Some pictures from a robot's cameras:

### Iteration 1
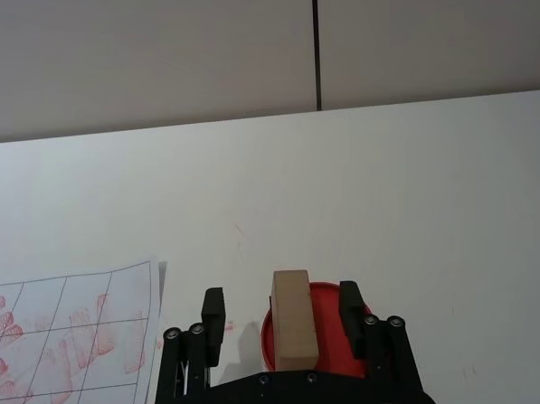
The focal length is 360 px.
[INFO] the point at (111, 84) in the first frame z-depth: 14.0 inches

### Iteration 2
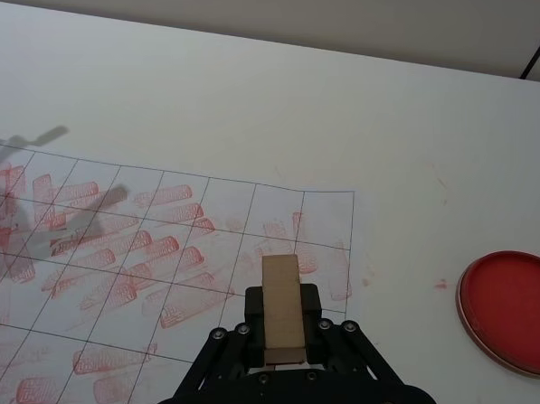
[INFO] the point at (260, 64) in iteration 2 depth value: 11.9 inches
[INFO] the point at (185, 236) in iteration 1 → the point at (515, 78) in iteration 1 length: 13.2 inches
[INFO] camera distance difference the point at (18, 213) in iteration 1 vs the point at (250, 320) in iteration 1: 3.2 inches
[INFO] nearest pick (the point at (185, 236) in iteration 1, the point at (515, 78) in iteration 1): the point at (185, 236) in iteration 1
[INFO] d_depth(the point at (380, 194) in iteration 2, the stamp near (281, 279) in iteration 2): 2.7 inches
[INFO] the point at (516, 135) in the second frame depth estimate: 10.2 inches
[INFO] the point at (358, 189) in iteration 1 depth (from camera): 10.8 inches
